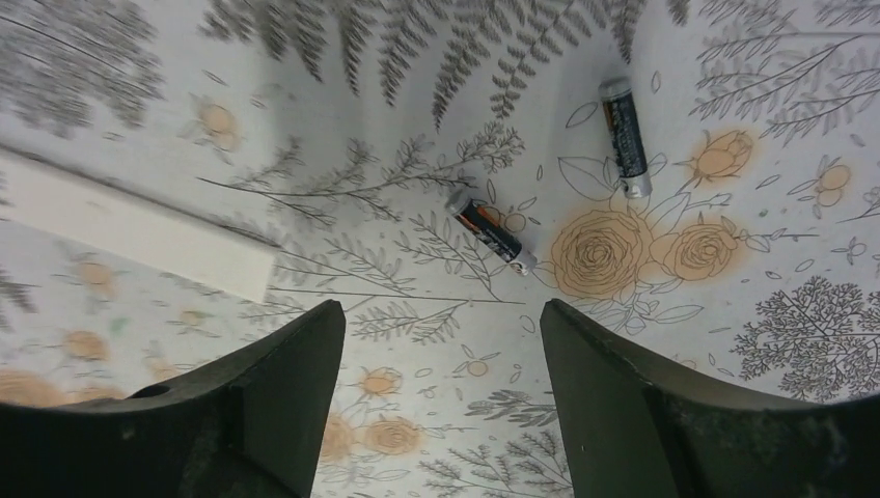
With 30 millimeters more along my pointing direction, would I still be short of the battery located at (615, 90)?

Yes.

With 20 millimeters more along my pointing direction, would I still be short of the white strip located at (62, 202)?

Yes.

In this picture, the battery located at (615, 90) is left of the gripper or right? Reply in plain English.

Aligning the TCP with the battery located at (615, 90) requires a shift to the right.

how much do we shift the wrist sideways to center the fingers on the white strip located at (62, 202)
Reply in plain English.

The left/right displacement of the white strip located at (62, 202) relative to the tool tip is 0.150 meters left.

